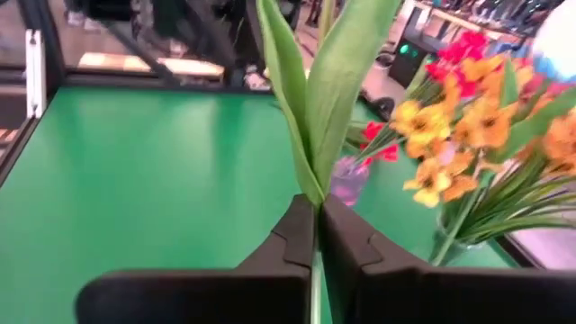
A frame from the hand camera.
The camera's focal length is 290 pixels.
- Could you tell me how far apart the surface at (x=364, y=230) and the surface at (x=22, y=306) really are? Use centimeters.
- Just about 38.2 cm.
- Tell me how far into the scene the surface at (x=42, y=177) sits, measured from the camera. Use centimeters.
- I'd estimate 42.2 cm.
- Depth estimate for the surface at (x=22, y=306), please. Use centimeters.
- Somewhere near 29.3 cm.
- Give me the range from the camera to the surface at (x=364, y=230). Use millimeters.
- I'd estimate 76 mm.
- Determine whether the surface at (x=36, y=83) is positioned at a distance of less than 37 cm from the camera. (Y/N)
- N
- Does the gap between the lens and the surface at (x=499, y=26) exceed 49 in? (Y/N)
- Y
